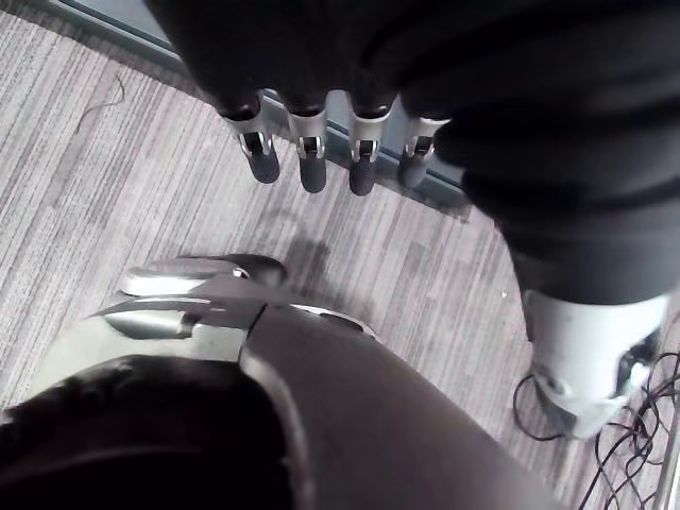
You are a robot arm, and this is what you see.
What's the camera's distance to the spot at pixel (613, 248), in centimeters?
6.2 cm, roughly.
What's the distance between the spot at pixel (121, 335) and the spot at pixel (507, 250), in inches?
Somewhere around 25.6 in.
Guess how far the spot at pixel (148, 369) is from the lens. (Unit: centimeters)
The spot at pixel (148, 369) sits about 12.9 cm away.
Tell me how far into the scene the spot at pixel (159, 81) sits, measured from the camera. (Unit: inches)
Roughly 20.4 in.
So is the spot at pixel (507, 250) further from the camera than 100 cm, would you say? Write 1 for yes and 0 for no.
0
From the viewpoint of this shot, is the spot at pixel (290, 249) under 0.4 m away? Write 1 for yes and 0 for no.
0
